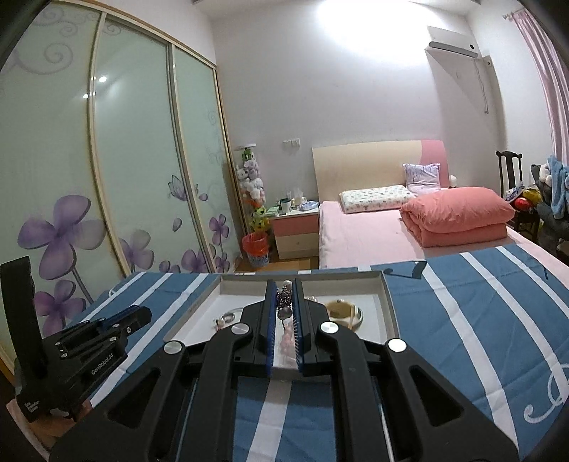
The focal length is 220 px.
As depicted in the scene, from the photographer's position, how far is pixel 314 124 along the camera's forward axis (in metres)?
2.035

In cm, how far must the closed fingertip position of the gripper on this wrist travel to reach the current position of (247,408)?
18.1

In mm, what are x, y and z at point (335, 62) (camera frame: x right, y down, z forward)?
(543, -1771, 1755)

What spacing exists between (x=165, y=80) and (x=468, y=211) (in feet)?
7.233

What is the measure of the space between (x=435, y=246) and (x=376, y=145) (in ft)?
4.335

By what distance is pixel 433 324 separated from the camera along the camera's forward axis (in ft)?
0.800

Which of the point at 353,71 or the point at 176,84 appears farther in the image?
the point at 353,71

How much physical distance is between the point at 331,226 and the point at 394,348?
5.067 feet

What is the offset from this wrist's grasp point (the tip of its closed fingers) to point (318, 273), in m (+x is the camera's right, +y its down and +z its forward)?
(0.062, 0.042, 0.264)

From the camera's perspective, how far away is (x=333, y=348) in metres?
0.067

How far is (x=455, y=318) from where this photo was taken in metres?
0.235

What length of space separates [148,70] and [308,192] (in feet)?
6.241

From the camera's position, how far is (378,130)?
1934 millimetres

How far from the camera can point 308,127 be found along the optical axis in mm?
2056

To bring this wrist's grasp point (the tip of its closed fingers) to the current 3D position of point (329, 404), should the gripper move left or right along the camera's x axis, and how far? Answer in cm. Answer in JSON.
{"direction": "right", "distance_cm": 4.9}

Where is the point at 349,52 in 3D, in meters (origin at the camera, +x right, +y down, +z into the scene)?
(0.695, -1.899, 1.684)

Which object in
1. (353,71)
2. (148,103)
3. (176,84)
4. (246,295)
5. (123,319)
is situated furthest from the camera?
(353,71)

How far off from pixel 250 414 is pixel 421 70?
2883 millimetres

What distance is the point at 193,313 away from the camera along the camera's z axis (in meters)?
0.347

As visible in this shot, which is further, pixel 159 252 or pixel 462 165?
pixel 462 165

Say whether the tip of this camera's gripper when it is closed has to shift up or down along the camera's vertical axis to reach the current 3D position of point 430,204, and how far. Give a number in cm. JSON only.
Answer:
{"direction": "up", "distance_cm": 18.3}

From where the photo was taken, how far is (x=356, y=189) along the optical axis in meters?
2.091

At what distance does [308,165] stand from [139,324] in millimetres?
2195

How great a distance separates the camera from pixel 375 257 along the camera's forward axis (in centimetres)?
106.3

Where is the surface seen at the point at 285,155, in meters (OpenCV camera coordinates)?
(0.010, -0.777, 2.192)

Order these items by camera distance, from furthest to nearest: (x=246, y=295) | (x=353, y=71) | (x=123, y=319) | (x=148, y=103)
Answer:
(x=353, y=71), (x=148, y=103), (x=246, y=295), (x=123, y=319)

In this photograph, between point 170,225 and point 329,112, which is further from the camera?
point 329,112
